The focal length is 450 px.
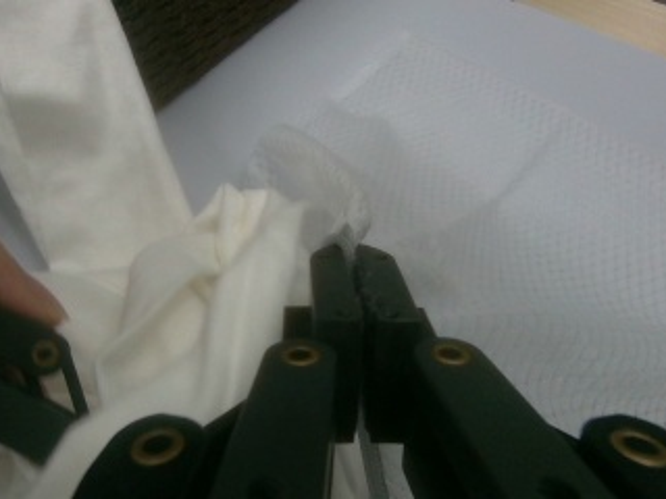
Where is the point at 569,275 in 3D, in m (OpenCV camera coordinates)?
(0.129, 0.014, 0.255)

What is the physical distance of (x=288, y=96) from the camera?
0.33 m

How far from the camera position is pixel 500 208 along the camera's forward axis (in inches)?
10.84

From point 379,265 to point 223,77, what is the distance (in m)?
0.29

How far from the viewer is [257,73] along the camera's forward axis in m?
0.34

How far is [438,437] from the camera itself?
61 millimetres

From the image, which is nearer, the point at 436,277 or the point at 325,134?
the point at 436,277

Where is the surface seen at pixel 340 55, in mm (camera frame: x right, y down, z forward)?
(5, -148, 345)

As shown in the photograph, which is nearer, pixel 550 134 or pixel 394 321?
pixel 394 321

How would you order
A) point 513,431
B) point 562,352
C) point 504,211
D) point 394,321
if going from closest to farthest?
point 513,431
point 394,321
point 562,352
point 504,211

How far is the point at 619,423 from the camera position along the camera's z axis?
59 millimetres

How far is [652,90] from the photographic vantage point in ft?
1.04

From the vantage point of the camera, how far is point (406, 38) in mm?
351

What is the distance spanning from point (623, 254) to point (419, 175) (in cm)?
12.1

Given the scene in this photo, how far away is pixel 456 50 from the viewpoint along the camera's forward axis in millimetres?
341

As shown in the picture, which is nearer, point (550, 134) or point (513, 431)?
point (513, 431)

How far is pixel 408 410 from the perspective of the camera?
0.246 feet

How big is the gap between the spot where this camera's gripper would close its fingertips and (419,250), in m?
0.16

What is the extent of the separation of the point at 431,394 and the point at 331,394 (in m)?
0.01

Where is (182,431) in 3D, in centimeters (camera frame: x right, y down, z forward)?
(-1.9, 2.3, 5.7)

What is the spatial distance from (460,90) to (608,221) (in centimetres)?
12.9

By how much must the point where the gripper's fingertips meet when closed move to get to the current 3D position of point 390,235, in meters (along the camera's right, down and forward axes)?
(0.031, -0.014, 0.155)

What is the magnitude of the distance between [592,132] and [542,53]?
0.254 feet

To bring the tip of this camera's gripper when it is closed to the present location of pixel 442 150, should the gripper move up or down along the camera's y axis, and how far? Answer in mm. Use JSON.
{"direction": "up", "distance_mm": 70}

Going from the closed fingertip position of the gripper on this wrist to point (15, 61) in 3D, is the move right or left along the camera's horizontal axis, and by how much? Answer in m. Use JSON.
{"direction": "left", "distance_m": 0.137}

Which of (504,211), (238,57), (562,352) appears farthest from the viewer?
(238,57)

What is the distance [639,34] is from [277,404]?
404 mm
